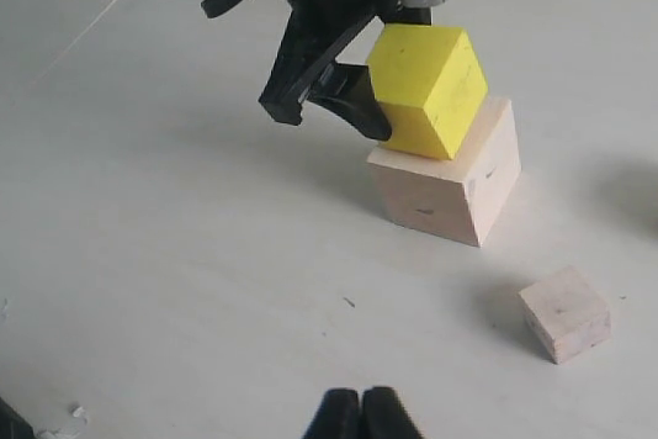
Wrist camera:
Scanning the photo from its right edge to its left, does the centre come after or before the small cube at (567, 313)?
a) after
b) before
=> a
If paper is unrolled rightward across the image from beyond both, which of the yellow cube at (426, 75) or the small cube at (567, 313) vanishes under it first?
a) the yellow cube
b) the small cube
=> a
If the gripper ignored the item closer to the image's top edge, which of the yellow cube at (426, 75) or the small cube at (567, 313) would it pick?
a) the small cube
b) the yellow cube
=> a
Which word, left or right, makes 'the yellow cube at (426, 75) is not to the ___ of the gripper' false from the camera's view?
a) left
b) right
=> b
